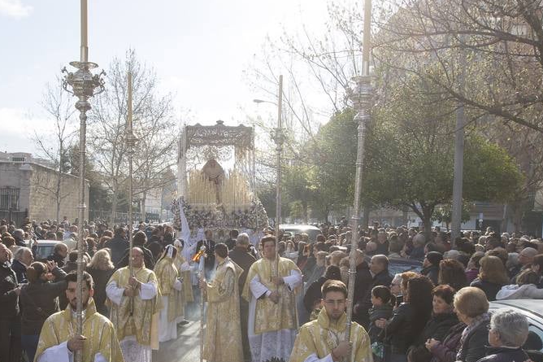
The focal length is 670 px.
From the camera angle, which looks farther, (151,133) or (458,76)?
(151,133)

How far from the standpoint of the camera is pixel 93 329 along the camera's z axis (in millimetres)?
4549

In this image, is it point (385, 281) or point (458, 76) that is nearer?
point (385, 281)

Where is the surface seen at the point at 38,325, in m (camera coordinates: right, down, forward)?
(-2.89, 1.79, 7.93)

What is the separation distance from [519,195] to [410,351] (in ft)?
68.7

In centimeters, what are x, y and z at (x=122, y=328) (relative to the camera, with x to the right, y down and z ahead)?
(-197, 194, 853)

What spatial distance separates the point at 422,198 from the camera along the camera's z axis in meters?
19.5

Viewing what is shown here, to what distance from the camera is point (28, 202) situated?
30.2 m

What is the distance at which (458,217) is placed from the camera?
16.0 meters

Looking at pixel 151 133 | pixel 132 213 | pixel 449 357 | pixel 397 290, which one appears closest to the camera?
pixel 449 357

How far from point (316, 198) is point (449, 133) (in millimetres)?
17700

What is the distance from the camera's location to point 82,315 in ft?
15.0

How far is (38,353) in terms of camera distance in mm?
4471

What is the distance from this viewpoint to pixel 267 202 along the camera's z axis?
43839 mm

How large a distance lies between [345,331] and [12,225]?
739 inches

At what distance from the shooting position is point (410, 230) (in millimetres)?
24619

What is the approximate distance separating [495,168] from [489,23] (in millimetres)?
8653

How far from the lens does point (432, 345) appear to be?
16.8 feet

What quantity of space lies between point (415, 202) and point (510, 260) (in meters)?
11.3

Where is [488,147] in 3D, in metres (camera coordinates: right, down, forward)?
(6.28, -0.92, 20.17)

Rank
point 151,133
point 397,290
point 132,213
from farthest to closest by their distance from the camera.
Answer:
1. point 151,133
2. point 132,213
3. point 397,290

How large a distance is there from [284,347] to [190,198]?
781 centimetres

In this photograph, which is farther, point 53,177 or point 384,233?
point 53,177
